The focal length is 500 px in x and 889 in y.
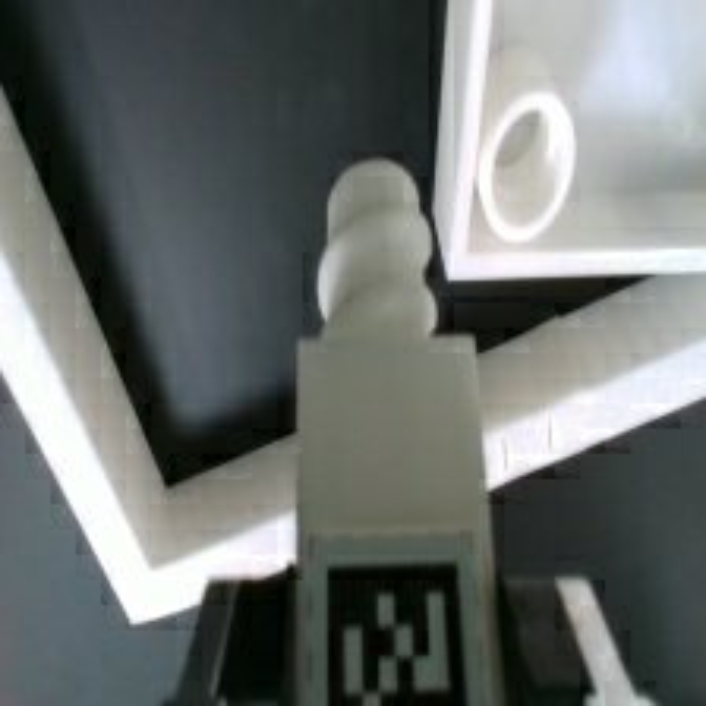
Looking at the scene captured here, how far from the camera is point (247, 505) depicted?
0.238 metres

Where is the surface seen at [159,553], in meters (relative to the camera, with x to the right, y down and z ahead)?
(-0.095, 0.055, 0.239)

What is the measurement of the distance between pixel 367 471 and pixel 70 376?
17.0 cm

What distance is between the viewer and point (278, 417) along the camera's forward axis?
0.247 metres

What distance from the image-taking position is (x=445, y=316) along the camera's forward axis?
0.233 meters

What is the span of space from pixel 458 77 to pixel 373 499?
12.0cm

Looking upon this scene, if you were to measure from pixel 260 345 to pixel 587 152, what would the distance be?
14.9 cm

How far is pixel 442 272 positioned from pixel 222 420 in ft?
0.375

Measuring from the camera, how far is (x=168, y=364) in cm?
23.2

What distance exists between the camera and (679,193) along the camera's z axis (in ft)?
0.692

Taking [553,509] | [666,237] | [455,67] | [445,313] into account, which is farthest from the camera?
[553,509]

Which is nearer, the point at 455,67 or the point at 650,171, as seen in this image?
the point at 455,67

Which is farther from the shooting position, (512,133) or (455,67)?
(512,133)

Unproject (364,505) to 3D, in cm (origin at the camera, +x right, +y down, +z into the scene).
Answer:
(0.1, 1.3, 7.5)

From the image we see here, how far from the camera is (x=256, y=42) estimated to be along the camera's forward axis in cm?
18.3

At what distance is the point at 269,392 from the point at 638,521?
0.718ft

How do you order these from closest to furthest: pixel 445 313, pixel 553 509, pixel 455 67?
pixel 455 67
pixel 445 313
pixel 553 509

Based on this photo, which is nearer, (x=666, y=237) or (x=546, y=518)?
(x=666, y=237)

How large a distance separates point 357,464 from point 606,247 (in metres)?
0.152

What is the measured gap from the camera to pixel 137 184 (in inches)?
7.87

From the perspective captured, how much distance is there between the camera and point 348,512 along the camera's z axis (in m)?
0.075

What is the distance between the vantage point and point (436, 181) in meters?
0.203

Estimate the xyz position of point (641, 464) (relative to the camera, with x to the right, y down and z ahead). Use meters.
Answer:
(0.157, 0.037, 0.277)
